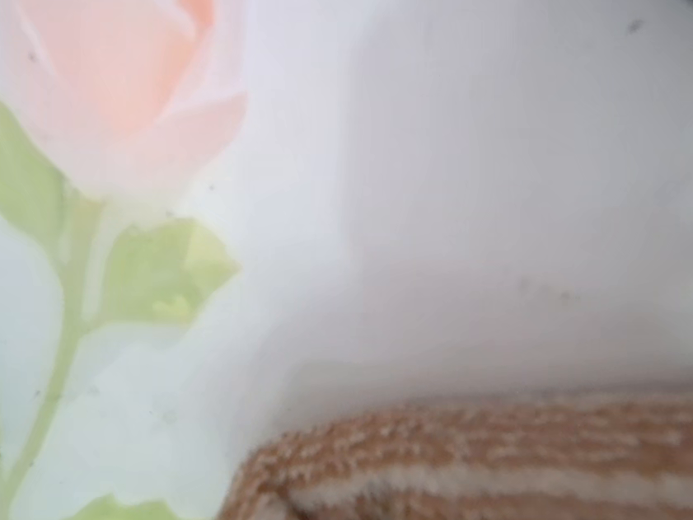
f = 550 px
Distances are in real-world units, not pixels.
Prompt: Please determine how far apart pixel (80, 255) and pixel (86, 447) are. Answer in a sentence.
Response: A straight line from pixel (80, 255) to pixel (86, 447) would be 3.8 centimetres long.

Prompt: Out of pixel (86, 447) and pixel (597, 404), which one is the farther away? Answer in a sentence.
Response: Of pixel (86, 447) and pixel (597, 404), the one sitting further away is pixel (86, 447).

Prompt: I want to know how far pixel (80, 255) is from the camera. Answer in a sentence.
Response: Looking through the camera, pixel (80, 255) is about 9.5 centimetres away.

Prompt: What's the depth of pixel (648, 245) in this frame? Answer in a sentence.
Response: The z-distance from the camera to pixel (648, 245) is 7.2 centimetres.

Prompt: So how far away from us is pixel (269, 265) in this picture? Answer in a sentence.
Response: The camera sees pixel (269, 265) at a depth of 8.6 centimetres.

Prompt: Checking: how far is pixel (570, 445) from my camera right now? Answer in a sentence.
Response: Along the camera's viewing axis, pixel (570, 445) is 7.5 centimetres out.

